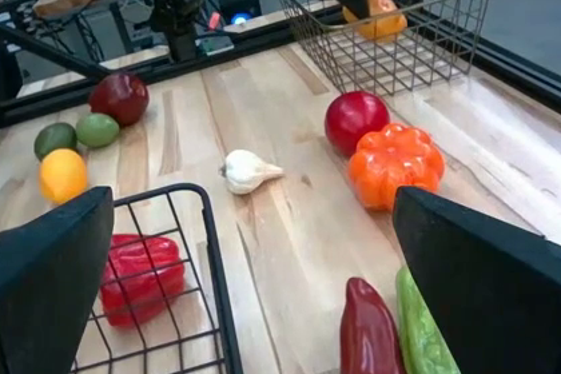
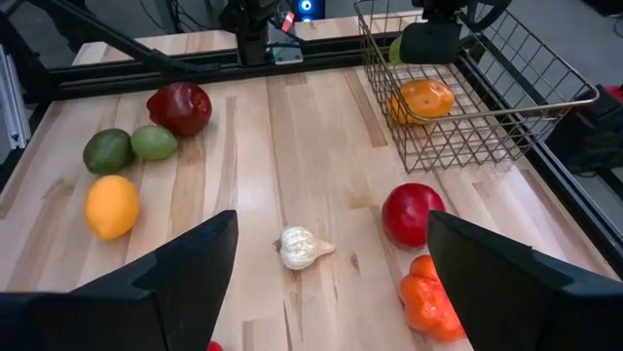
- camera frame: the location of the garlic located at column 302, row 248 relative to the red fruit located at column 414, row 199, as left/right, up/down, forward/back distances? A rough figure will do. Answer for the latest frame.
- Left: 118 millimeters, down: 49 millimeters, back: 9 millimeters.
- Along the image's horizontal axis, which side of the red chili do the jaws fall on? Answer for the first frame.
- Left.
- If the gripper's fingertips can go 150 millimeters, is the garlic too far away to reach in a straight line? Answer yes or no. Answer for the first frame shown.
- Yes.
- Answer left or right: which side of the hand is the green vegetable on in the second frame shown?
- Left.
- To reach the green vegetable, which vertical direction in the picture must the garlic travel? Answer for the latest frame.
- Up.
